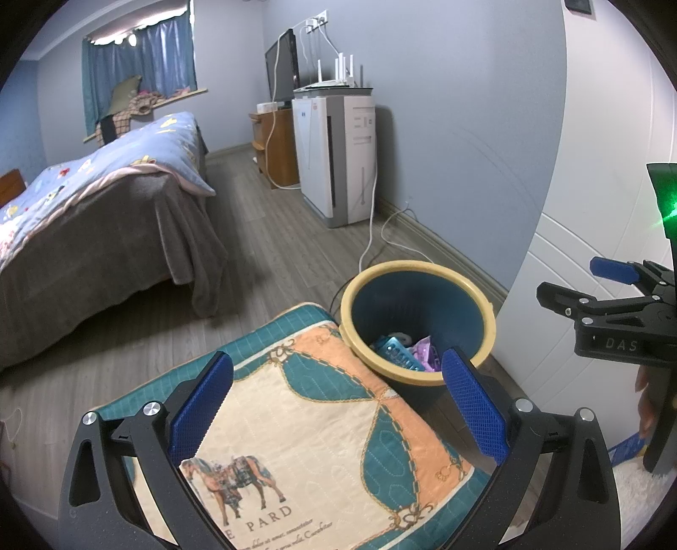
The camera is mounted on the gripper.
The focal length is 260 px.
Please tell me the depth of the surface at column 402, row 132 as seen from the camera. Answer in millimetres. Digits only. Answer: 853
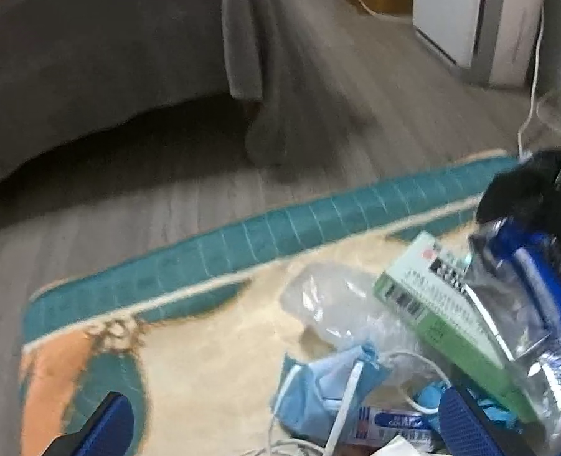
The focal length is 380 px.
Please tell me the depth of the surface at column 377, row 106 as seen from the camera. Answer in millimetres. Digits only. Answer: 859
